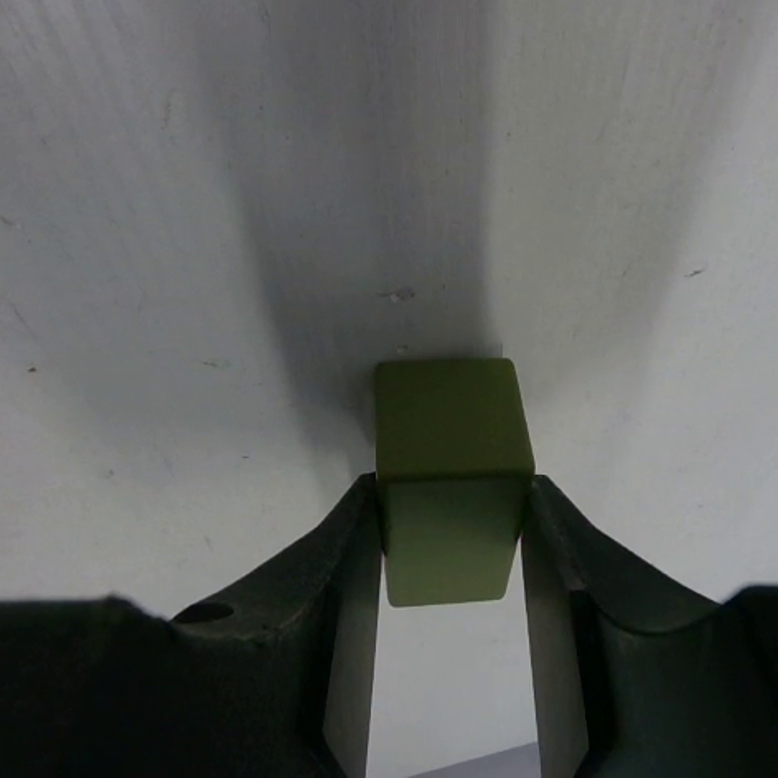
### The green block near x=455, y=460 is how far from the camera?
~12.0 cm

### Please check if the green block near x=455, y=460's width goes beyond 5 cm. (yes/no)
no

